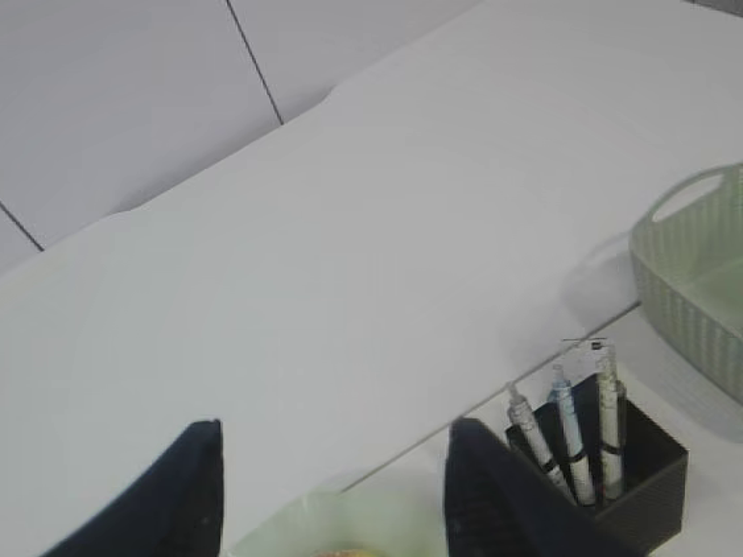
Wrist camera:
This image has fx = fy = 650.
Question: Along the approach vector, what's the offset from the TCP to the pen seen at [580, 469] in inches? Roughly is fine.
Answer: 10 inches

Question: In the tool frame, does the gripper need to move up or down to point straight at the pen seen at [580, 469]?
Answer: down

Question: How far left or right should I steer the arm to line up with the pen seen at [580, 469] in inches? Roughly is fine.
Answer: 6 inches right

